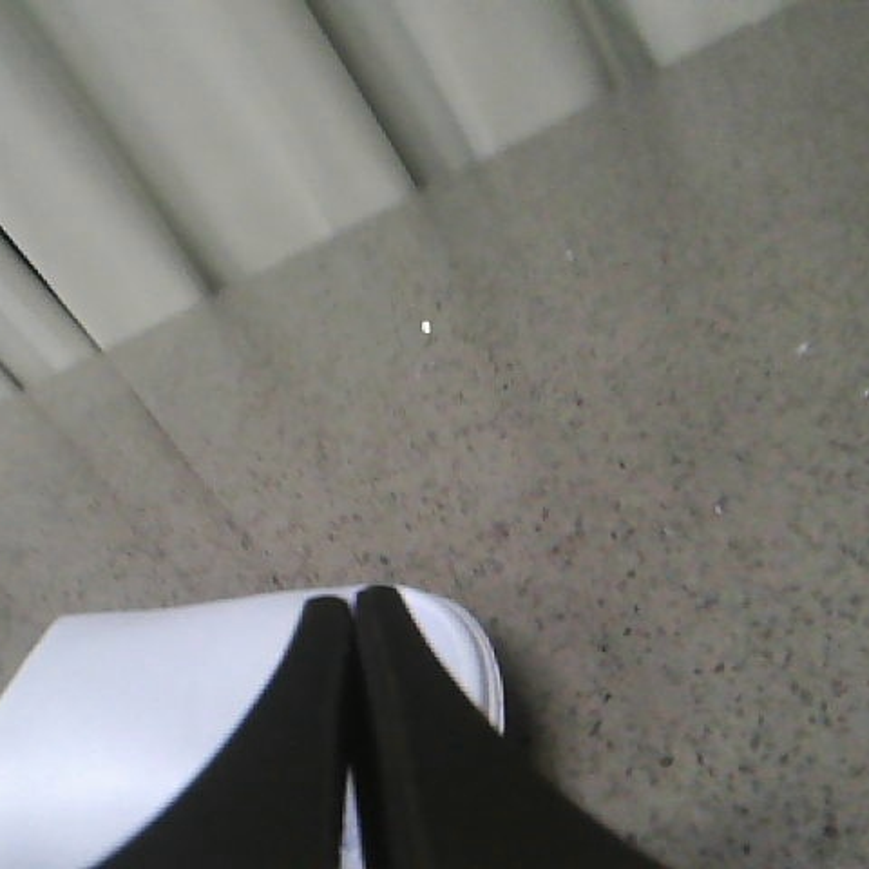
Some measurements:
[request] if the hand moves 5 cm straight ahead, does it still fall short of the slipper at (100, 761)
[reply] yes
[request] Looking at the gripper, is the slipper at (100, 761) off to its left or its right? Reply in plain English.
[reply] To grasp the slipper at (100, 761), the jaws have to slide left.
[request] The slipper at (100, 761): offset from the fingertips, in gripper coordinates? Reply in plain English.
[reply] The fingertips will meet the slipper at (100, 761) after a gripper-frame move of 5.9 cm left, 7.9 cm down and 7.0 cm forward.
